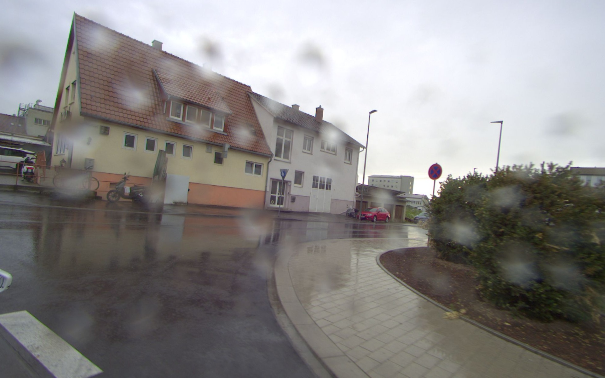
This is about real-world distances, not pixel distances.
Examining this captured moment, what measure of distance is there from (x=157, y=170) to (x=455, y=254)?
1468 cm

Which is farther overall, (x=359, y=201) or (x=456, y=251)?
(x=359, y=201)

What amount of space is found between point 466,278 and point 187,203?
1497 cm

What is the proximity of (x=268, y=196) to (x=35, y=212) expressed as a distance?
13.4 metres

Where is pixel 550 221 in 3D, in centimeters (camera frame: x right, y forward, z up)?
(371, 468, -35)

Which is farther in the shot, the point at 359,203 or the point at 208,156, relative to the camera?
the point at 359,203

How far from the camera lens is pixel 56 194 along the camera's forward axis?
13.4 metres

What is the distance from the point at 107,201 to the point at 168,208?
3.05m

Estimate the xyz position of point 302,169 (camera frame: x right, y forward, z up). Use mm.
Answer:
(-76, 26005, 2230)

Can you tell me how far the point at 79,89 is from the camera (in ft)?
49.9

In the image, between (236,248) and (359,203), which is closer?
(236,248)

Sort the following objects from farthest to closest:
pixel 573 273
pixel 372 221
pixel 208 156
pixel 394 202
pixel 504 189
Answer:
pixel 394 202, pixel 372 221, pixel 208 156, pixel 504 189, pixel 573 273

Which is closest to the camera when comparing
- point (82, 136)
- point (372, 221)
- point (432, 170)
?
point (432, 170)

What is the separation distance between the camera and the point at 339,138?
28.4 m

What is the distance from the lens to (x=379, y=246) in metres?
11.2

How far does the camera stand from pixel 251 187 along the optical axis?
22.4 m

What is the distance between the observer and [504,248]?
183 inches

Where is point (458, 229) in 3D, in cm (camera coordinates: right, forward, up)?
(416, 835, -84)

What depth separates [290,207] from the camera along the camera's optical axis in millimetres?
25357

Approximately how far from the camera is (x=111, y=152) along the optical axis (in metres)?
15.9

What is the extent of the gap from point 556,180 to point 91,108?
17960 mm

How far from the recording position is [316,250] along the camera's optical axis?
8961 mm

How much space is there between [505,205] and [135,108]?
18.0m
